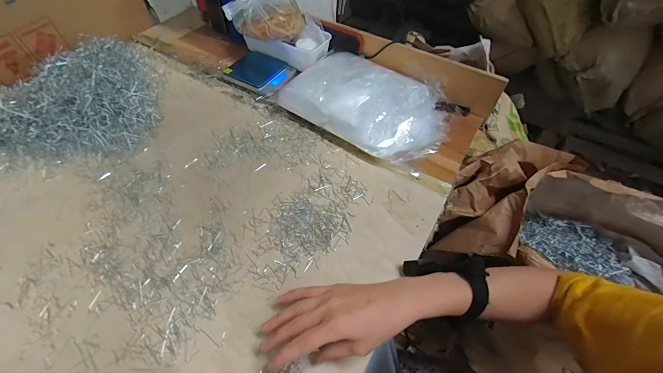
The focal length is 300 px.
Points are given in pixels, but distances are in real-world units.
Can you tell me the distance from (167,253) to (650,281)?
2.832ft

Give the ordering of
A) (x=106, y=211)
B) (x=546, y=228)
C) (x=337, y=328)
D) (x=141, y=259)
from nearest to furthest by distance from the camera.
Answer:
1. (x=337, y=328)
2. (x=141, y=259)
3. (x=106, y=211)
4. (x=546, y=228)

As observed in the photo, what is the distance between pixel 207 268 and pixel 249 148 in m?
0.222

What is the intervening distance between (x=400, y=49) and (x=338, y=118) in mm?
197

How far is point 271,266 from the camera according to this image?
40.4 cm

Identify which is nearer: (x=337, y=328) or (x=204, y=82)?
(x=337, y=328)

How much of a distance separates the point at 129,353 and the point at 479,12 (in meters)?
1.654

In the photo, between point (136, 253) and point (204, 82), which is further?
point (204, 82)

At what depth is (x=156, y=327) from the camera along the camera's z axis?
1.161ft

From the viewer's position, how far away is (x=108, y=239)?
417 mm

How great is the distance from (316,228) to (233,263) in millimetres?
124

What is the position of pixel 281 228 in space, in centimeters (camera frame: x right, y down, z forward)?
(-7.4, 6.2, 43.8)

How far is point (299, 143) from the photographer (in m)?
0.539

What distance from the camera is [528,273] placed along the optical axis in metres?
0.357

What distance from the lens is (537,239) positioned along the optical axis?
0.618m

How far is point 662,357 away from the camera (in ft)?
0.735

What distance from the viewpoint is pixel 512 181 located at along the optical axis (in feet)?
1.821

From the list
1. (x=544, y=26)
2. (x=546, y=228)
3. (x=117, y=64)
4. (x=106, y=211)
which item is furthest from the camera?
(x=544, y=26)

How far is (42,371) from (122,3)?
72.4 cm

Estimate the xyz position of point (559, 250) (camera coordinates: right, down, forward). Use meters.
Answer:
(0.463, 0.131, 0.605)

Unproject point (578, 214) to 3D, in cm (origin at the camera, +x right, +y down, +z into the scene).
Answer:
(53.2, 6.0, 64.2)

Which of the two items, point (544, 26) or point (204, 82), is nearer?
point (204, 82)

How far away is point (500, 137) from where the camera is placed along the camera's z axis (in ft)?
2.304
